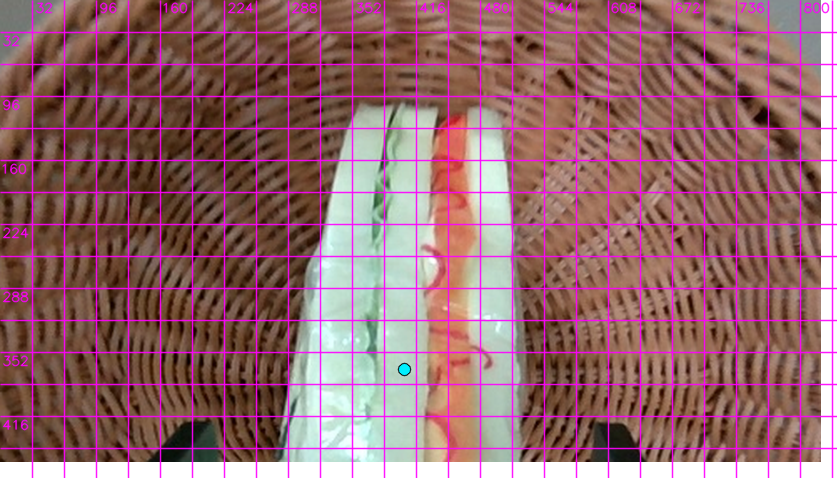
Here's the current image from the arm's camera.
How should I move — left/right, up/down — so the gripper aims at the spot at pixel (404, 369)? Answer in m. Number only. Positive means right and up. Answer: (+0.000, +0.022)
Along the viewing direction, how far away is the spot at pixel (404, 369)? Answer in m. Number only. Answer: 0.147
